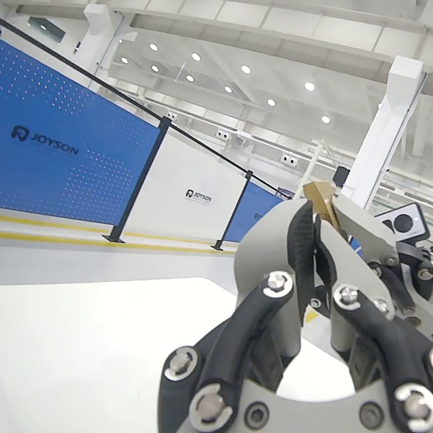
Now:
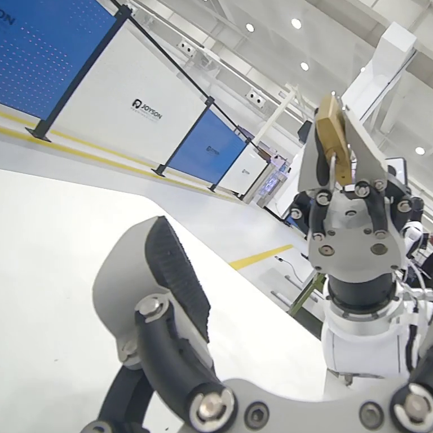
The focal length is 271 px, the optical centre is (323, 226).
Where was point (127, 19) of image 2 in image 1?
[169, 127]
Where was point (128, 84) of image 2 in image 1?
[179, 179]
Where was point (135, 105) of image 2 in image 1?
[188, 194]
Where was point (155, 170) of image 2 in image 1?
[214, 246]
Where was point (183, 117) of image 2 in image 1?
[229, 194]
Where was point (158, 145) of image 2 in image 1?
[213, 224]
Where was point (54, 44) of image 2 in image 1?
[115, 162]
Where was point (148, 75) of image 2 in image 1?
[195, 167]
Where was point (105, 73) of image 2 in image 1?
[160, 175]
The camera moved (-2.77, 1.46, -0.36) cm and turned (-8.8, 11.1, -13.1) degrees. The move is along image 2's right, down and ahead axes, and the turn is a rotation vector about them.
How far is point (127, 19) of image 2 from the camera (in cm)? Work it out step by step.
Same point in image 1: (169, 127)
Lens distortion: too large to triangulate
Depth by eye ≈ 187.9 cm
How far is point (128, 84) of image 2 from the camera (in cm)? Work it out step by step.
Same point in image 1: (179, 179)
Lens distortion: too large to triangulate
Depth by eye ≈ 224.3 cm
